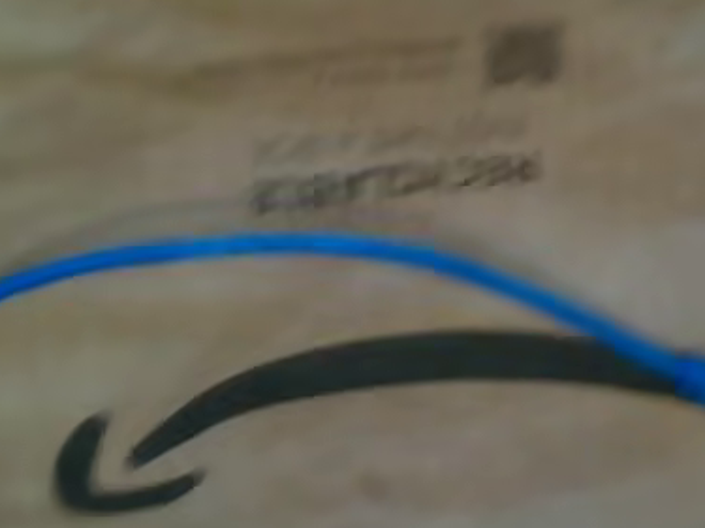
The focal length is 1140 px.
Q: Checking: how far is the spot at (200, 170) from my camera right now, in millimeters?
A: 389 mm
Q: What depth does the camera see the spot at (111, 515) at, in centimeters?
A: 45.3 cm
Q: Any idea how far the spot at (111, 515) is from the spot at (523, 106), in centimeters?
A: 22.5 cm
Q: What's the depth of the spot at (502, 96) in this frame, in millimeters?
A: 378 mm
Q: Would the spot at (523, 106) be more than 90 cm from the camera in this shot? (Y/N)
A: N
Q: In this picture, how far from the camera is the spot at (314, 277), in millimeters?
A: 405 mm
